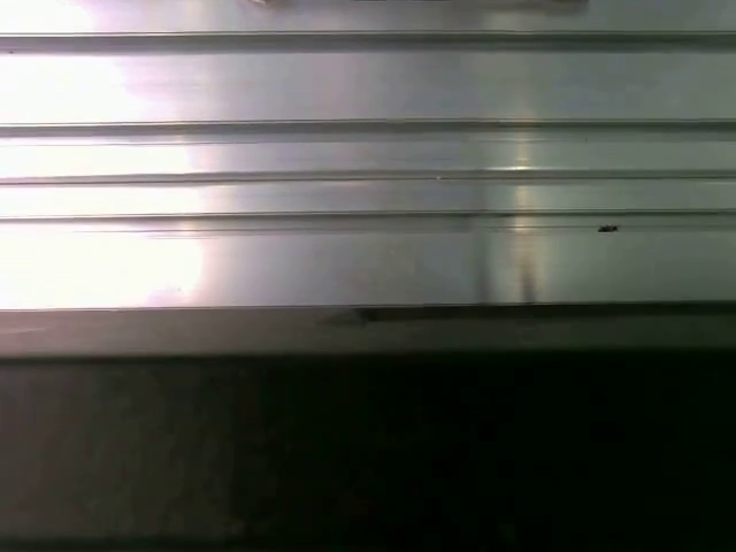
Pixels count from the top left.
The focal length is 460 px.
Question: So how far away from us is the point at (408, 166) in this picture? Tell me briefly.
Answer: Around 20.4 cm.

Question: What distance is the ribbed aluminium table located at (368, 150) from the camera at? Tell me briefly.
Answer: Depth: 20.3 cm.

